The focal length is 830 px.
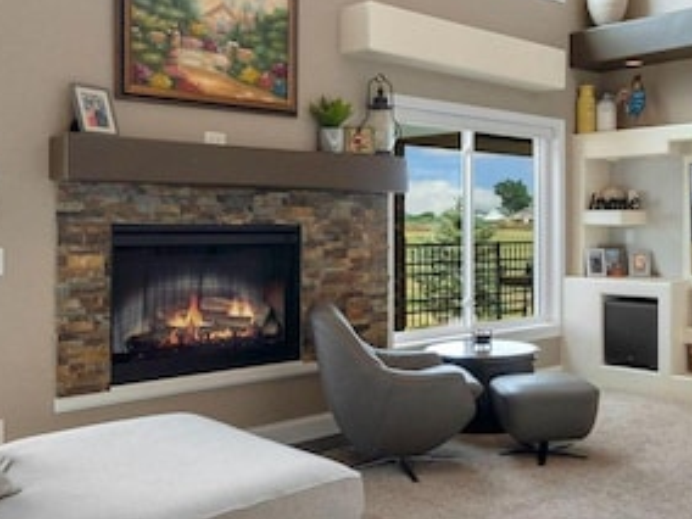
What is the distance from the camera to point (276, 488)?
2.44 m

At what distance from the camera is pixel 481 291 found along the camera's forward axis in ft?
20.5

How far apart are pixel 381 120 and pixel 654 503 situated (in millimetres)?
2865

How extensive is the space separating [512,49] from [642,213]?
1.68 m

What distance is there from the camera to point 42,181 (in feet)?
13.6

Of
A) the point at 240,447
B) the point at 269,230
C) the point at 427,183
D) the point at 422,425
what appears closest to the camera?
the point at 240,447

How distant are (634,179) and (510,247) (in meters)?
1.18

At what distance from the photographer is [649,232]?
635 cm

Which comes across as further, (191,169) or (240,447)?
(191,169)

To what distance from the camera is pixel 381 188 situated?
5.13 meters

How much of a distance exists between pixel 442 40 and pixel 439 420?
8.44 feet

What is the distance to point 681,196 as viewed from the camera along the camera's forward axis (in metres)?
6.08

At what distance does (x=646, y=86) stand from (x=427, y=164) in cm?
200

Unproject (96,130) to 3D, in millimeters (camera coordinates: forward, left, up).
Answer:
(4168, 1172, 619)

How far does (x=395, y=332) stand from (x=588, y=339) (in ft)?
5.35

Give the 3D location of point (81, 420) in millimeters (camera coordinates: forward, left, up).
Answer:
(4263, 1262, -782)

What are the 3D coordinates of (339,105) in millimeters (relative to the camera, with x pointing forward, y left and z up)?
(4996, 20, 913)

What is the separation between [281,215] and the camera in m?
4.90

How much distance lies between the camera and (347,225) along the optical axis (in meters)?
5.19

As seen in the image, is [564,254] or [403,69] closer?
[403,69]

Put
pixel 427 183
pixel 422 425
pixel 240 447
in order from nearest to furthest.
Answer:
1. pixel 240 447
2. pixel 422 425
3. pixel 427 183

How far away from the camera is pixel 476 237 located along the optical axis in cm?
620

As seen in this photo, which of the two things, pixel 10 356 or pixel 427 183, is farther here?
pixel 427 183
